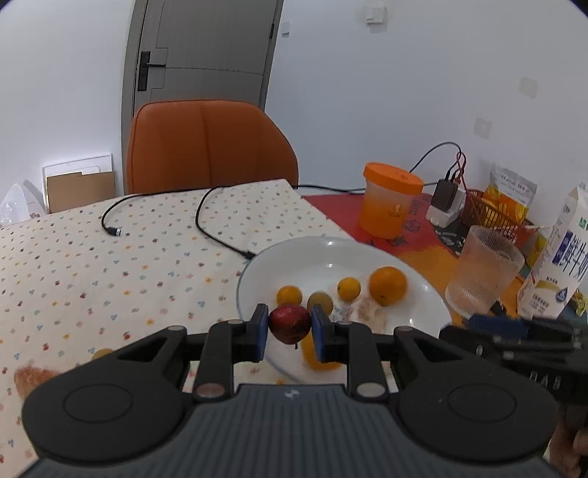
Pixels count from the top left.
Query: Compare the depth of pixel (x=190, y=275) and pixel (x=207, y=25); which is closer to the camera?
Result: pixel (x=190, y=275)
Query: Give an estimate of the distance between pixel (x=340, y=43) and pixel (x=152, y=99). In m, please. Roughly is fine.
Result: 1.03
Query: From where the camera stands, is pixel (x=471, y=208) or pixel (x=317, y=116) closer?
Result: pixel (x=471, y=208)
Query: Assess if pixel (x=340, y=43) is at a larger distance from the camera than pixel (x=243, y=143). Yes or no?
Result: Yes
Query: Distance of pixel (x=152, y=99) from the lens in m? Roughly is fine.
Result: 1.23
